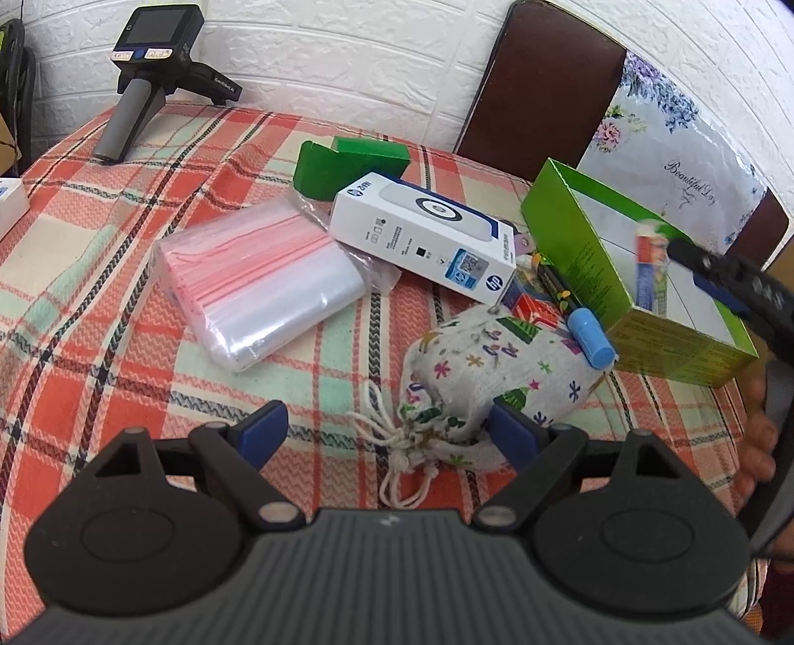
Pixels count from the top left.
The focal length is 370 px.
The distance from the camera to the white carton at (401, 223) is 21 centimetres.
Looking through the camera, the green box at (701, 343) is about 23 centimetres away.
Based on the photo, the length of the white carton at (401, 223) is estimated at 11 centimetres.
